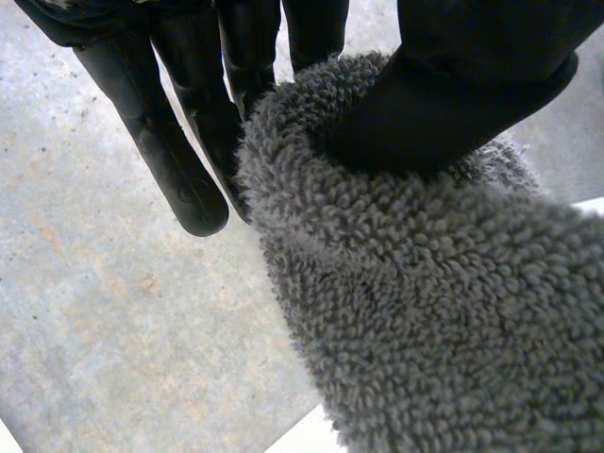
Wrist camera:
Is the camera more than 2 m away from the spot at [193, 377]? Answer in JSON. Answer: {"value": false}
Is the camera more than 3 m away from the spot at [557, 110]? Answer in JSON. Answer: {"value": false}
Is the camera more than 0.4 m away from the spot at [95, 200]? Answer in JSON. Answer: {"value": true}
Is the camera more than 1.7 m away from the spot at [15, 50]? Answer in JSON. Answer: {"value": false}
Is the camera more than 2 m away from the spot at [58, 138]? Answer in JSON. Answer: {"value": false}
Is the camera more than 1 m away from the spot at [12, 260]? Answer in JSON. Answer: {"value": false}
